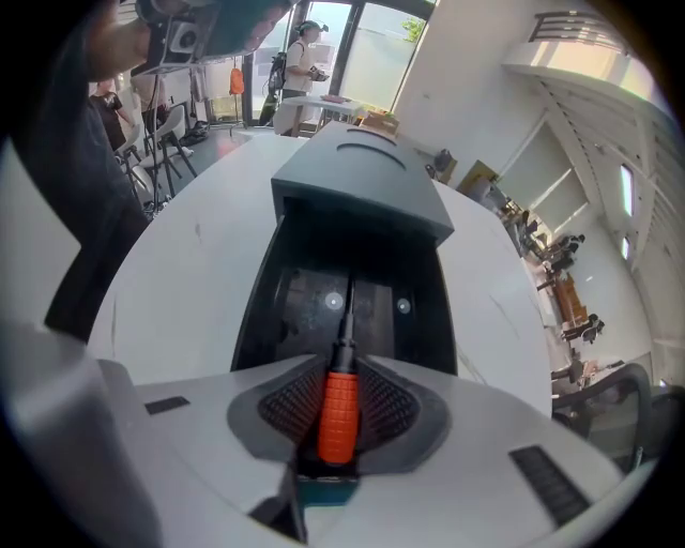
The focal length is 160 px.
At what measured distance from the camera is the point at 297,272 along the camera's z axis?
0.496 feet

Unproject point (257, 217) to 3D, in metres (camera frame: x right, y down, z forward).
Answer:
(-0.107, -0.070, 0.177)

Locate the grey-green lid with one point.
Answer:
(359,193)

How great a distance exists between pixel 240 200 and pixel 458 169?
3.74m

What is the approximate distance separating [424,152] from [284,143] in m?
3.12

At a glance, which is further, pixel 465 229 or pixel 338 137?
pixel 465 229

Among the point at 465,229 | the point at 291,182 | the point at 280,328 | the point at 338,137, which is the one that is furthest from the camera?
the point at 465,229

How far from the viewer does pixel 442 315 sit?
11.2cm

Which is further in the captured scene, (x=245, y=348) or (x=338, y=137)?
(x=338, y=137)

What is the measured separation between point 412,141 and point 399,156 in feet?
10.06

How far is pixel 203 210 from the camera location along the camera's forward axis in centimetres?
16.6

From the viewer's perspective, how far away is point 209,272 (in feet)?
0.44

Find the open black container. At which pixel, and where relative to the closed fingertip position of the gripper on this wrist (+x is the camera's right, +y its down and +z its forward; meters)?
[265, 311], offset (-0.052, -0.025, 0.005)

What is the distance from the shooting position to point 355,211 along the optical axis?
12.2cm

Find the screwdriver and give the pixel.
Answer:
(338, 412)

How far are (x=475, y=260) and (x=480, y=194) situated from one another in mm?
3502

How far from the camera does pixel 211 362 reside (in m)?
0.10

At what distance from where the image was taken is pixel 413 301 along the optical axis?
155 millimetres

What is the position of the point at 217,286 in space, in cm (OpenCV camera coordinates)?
(-12.0, 1.1, 12.9)

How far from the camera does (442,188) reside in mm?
326
